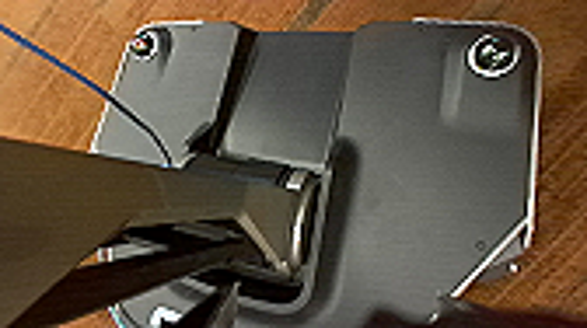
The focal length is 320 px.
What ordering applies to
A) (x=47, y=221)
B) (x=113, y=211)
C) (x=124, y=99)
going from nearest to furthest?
(x=47, y=221) → (x=113, y=211) → (x=124, y=99)

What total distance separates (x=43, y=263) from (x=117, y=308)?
0.426 meters

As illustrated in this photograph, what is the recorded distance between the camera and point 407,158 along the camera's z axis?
0.393m

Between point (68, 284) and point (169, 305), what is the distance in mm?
333

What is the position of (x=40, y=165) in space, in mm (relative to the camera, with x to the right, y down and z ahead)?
(-98, 1, 122)

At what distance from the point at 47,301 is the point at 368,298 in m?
0.317

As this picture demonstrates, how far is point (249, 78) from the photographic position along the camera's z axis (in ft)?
1.718

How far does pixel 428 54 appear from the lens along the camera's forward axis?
41.2 centimetres

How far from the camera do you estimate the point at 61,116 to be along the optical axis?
0.991m

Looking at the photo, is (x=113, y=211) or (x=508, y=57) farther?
(x=508, y=57)

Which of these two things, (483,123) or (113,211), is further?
(483,123)

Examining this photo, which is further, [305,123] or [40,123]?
[40,123]

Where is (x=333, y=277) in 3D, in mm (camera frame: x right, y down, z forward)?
(49, 138, 381)

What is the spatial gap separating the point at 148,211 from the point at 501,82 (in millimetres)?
412

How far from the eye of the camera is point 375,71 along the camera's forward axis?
42.5 cm

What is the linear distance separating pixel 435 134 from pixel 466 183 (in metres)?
0.069

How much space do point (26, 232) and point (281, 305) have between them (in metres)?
0.298

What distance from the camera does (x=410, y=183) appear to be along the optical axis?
0.386 metres

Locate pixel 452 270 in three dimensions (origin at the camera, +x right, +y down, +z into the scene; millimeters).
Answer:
(180, 121, 356)

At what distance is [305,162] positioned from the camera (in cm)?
44.9

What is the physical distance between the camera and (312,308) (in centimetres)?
37.6

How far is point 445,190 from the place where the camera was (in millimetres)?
376

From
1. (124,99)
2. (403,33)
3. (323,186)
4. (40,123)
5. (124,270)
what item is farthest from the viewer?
(40,123)
